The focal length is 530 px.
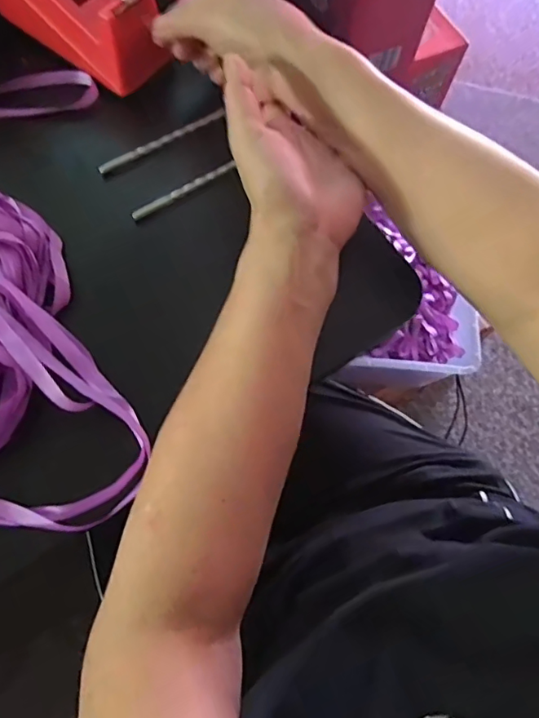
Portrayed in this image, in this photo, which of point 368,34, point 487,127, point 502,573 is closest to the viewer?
point 502,573

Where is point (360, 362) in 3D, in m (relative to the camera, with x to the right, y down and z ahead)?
(0.122, 0.004, 0.718)

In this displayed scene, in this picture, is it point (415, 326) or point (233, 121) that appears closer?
point (233, 121)

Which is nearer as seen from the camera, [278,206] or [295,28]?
[278,206]

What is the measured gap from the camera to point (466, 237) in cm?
31.9

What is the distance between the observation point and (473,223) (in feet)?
1.03

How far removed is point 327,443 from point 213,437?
25.6cm

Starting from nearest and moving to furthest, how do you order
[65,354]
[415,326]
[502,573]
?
[502,573] → [65,354] → [415,326]

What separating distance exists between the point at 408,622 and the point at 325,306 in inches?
6.85

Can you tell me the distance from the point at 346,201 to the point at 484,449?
96.1 cm

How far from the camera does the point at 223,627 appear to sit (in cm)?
26.8

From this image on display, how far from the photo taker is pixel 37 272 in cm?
33.6

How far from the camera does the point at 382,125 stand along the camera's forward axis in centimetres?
32.2

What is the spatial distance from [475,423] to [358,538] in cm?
77.3

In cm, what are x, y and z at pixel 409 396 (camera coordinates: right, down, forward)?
(30.2, 8.1, 116.5)

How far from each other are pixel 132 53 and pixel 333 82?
0.546 feet

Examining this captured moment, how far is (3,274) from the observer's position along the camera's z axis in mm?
325

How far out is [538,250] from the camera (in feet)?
0.98

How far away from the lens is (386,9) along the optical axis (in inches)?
21.66

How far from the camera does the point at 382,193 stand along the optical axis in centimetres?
33.8

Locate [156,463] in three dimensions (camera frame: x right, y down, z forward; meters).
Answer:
(-0.059, 0.055, 0.277)

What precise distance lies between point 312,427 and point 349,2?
0.43 m

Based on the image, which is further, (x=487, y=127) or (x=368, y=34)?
(x=487, y=127)
